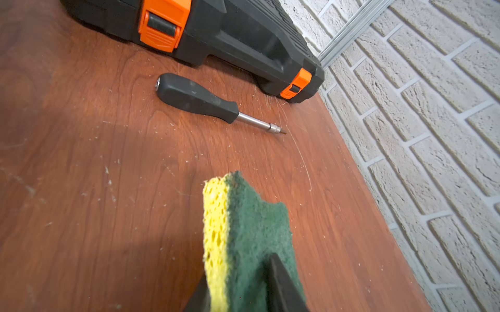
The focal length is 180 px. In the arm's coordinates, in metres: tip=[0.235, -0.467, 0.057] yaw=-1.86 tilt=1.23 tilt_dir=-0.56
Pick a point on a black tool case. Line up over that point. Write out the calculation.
Black tool case: at (245, 31)
Where the gripper would land: (206, 271)
Offset right in the image ≈ -0.012 m (measured in the arm's xy plane; from this camera angle, the point appears right of the landing spot)
Offset up in the image ≈ 0.257 m
Image right, in the arm's axes = (cos(yaw), sin(yaw)) = (cos(-1.86), sin(-1.86)) = (-0.285, -0.958)
Image up, in the arm's axes = (-sin(yaw), cos(yaw)) = (0.958, -0.285)
Move = offset right * image right + offset up * image up = -0.012 * (-0.285, -0.958) + 0.257 * (0.958, -0.285) = (0.250, -0.062) m
New position = tip + move = (0.235, -0.467) + (0.250, -0.062) = (0.485, -0.529) m
Length of the move = sqrt(0.250^2 + (-0.062)^2) = 0.258 m
Lined up before moving (within 0.02 m)? 0.258 >= 0.02, so no
